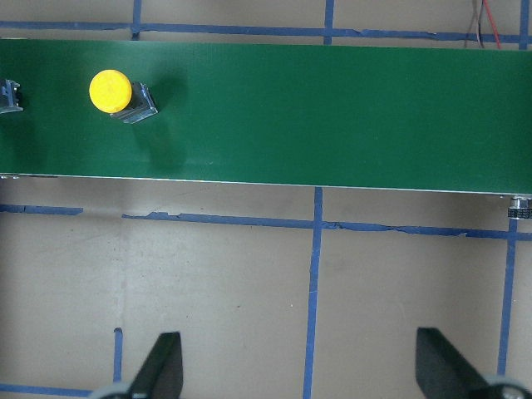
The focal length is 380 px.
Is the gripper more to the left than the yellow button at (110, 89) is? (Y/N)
N.
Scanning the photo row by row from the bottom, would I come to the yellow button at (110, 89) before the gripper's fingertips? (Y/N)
N.
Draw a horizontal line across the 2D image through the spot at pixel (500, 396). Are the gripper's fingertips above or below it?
Above.
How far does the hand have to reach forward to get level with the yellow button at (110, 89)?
Roughly 0.207 m.
